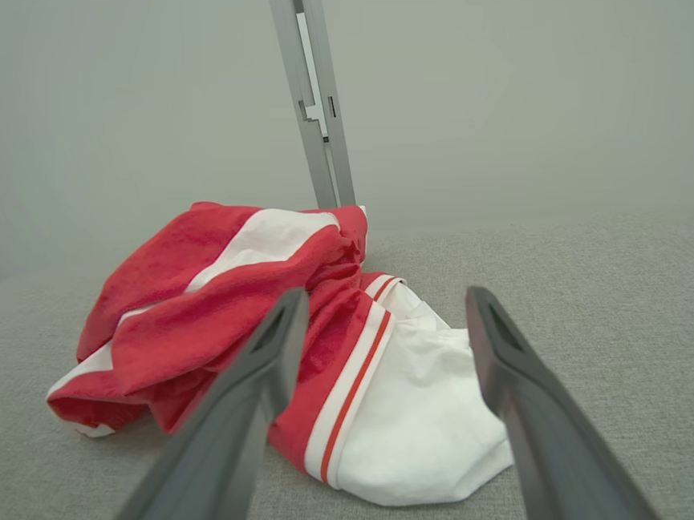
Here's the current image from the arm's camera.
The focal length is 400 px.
1. Which one is less deep in the scene, the spot at pixel 363,442 or the spot at pixel 30,151?
the spot at pixel 363,442
2. Which one's further back, the garment @ 244,303 or the spot at pixel 470,177?
the spot at pixel 470,177
3. What distance is the spot at pixel 473,448 from the camera at?
18.6 centimeters
4. Answer this for the image: the spot at pixel 66,18 closer to the camera than the spot at pixel 676,122? Write 1 for yes and 0 for no.
0
5. I want to know how far the garment @ 244,303 is from the spot at pixel 66,18.
80.6 centimeters
6. What's the distance between the spot at pixel 676,122 and the spot at pixel 473,448?
72.4 centimeters
7. distance from camera to the spot at pixel 634,122?
63.0 centimeters
